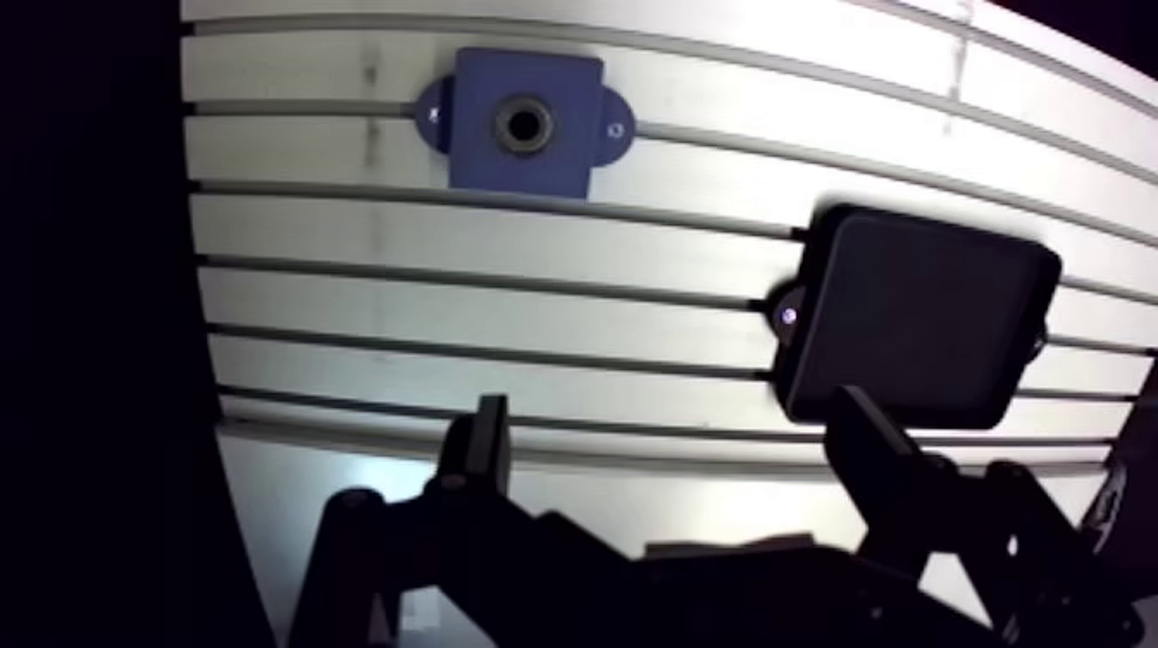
Please identify which of the slotted aluminium table at <433, 328> and the bearing at <524, 123> is nearest the camera.
Answer: The bearing.
Please identify which of the blue housing at <488, 161> and the black square tray at <922, 319> is nearest the camera.
Answer: The blue housing.
How far from the bearing at <524, 123> is the blue housing at <488, 161> in cm? No need to be exact. Say it as you would aloud.
Answer: Three centimetres.
Quick question, how long is the blue housing at <488, 161> in cm? No need to be exact. Say it as you would aloud.
Answer: Twelve centimetres.
